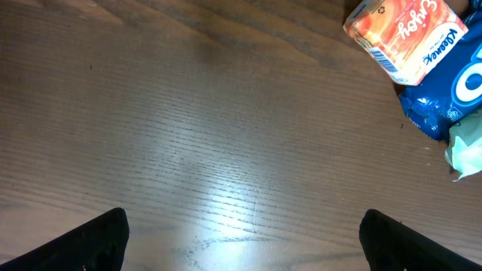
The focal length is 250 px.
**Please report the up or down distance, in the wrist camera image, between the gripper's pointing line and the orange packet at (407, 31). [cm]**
up by 6.3 centimeters

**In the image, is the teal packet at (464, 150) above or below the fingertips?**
above

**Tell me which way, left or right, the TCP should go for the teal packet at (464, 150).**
right

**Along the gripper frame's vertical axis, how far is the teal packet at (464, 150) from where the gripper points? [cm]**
down by 2.7 centimeters

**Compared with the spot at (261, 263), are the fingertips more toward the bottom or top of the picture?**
top

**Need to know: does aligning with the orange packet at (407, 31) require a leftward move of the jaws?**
no

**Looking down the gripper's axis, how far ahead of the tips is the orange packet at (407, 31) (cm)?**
12.3 centimeters

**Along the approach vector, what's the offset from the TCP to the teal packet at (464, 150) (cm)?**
10.5 centimeters

